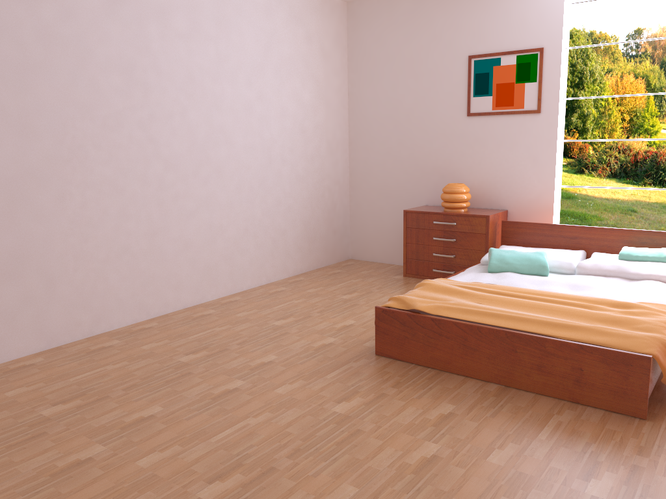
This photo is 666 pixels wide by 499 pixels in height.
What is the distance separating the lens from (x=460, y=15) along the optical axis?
16.5 feet

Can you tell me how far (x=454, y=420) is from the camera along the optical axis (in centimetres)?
260

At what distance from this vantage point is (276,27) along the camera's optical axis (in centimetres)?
494

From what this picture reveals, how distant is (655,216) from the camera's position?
6.23 m

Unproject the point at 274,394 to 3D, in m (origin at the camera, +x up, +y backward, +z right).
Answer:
(-0.73, -2.90, -0.29)

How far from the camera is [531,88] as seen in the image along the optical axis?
15.7 ft

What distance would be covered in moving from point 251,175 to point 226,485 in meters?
3.14

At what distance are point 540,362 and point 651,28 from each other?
482 cm

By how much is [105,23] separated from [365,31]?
2701 mm

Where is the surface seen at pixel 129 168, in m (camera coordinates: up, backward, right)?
(0.55, -3.94, -1.39)

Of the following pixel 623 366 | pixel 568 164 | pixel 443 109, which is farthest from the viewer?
pixel 568 164

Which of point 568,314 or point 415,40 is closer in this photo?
point 568,314

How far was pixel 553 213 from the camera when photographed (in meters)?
4.83

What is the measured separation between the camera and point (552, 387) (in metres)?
2.79

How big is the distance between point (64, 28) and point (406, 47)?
3.04m

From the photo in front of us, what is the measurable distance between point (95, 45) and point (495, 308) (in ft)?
9.64

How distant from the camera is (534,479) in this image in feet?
7.01

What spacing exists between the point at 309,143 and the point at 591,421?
3.65 m

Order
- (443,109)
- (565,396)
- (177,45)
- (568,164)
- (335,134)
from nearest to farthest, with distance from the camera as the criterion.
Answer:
(565,396)
(177,45)
(443,109)
(335,134)
(568,164)

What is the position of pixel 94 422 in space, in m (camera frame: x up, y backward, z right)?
(-0.79, -2.64, -1.09)

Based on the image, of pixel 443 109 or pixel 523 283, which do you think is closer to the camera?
pixel 523 283

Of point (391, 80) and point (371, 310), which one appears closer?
point (371, 310)

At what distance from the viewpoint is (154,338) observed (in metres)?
3.76
